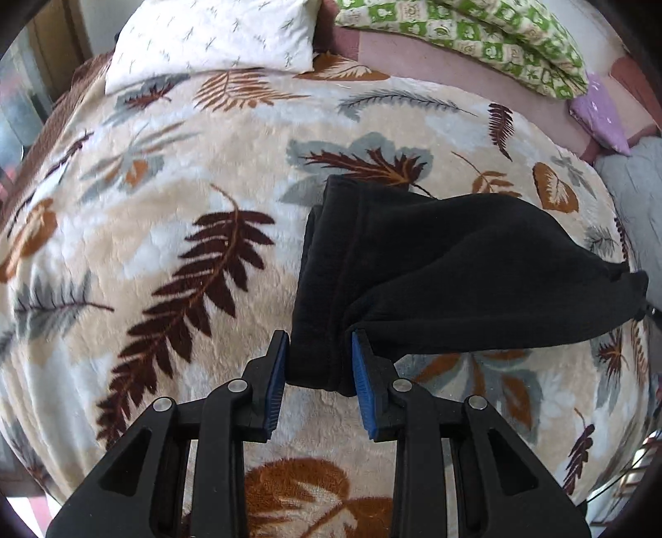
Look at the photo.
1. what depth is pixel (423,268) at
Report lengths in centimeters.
about 13.6 centimeters
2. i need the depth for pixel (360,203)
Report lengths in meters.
about 0.145 meters
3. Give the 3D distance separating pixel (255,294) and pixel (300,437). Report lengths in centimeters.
about 8.9 centimeters
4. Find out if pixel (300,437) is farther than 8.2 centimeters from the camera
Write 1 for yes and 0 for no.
1
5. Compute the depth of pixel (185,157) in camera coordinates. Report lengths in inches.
about 8.0 inches
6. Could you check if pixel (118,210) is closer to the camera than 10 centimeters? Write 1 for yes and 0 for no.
0
